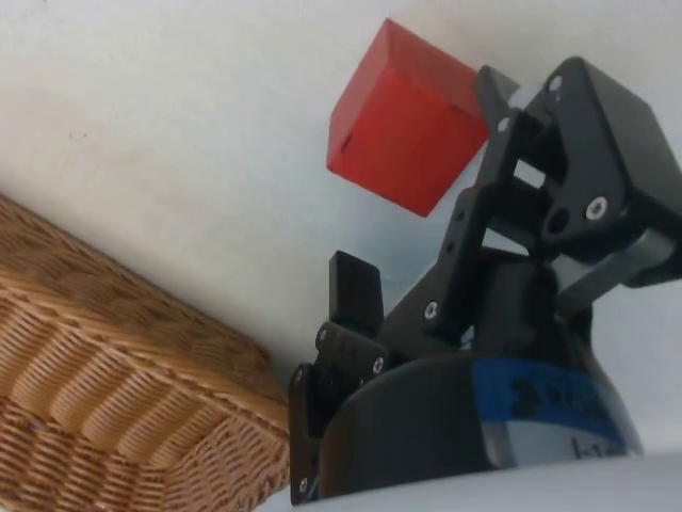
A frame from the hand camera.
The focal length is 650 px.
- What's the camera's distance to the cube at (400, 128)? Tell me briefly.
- The camera sees the cube at (400, 128) at a depth of 24.8cm.
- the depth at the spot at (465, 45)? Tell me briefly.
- The estimated depth of the spot at (465, 45) from the camera is 27.9cm.
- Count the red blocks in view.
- One
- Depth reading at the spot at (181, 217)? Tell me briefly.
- The camera sees the spot at (181, 217) at a depth of 33.7cm.
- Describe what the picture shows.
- A black robotic gripper is positioned over a pale surface near a red block, with a brown woven basket at the lower left.
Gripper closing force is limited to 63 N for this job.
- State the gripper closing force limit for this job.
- 63 N
